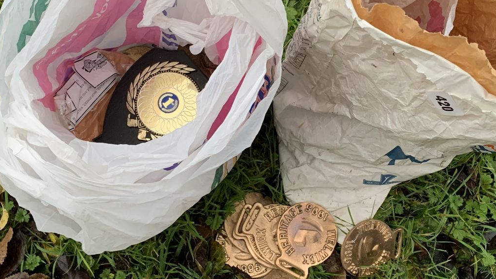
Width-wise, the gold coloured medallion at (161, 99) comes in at 0.059 meters.
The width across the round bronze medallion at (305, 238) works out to 0.049 meters.
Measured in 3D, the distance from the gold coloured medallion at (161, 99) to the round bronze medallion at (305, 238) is 0.165 meters.
